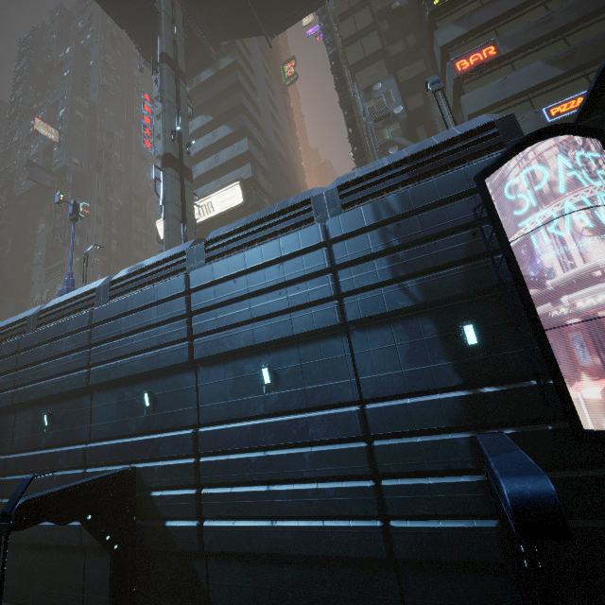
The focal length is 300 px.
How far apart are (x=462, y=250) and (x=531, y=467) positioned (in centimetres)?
546

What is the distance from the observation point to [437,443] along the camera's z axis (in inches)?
296

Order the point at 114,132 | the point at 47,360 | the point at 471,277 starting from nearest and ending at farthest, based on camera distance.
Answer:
1. the point at 471,277
2. the point at 47,360
3. the point at 114,132

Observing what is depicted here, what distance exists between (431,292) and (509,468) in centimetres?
470

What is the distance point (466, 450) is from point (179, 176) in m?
20.5

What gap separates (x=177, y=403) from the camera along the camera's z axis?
11406 millimetres

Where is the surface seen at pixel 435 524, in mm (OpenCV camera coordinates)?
(3175, 5299, 7230)

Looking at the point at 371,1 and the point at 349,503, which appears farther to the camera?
the point at 371,1

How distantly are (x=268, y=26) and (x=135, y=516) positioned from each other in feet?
120

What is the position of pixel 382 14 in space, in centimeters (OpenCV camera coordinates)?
(703, -2534, 2662)

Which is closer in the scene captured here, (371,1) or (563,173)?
(563,173)

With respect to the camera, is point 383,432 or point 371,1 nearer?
point 383,432

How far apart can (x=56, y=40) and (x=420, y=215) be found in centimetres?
8317

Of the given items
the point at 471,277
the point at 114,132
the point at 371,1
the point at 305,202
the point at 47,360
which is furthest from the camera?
the point at 114,132

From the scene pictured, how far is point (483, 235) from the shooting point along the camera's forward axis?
26.2ft

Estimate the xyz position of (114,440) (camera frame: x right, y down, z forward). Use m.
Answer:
(-7.53, 5.55, 12.13)

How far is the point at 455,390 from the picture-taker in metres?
7.96

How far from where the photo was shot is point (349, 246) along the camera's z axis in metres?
9.59

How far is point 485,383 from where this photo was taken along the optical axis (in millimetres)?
7727

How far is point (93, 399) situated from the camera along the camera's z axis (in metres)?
13.4

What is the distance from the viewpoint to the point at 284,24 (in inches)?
1073

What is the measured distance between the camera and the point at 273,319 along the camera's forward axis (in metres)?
10.2

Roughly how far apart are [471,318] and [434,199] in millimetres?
3542
